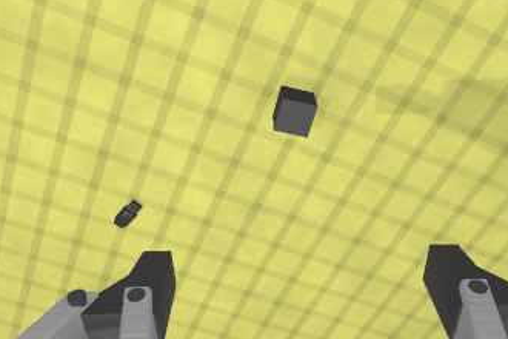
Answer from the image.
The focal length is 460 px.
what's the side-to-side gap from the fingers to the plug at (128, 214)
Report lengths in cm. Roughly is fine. 15 centimeters to the left
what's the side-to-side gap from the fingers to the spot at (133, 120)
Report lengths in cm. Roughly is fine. 13 centimeters to the left
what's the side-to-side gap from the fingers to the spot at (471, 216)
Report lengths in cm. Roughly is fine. 22 centimeters to the right
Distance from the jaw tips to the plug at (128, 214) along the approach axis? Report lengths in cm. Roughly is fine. 28 centimeters
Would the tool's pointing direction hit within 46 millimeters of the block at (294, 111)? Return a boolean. false
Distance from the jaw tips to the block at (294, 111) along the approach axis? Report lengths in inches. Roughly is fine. 10 inches
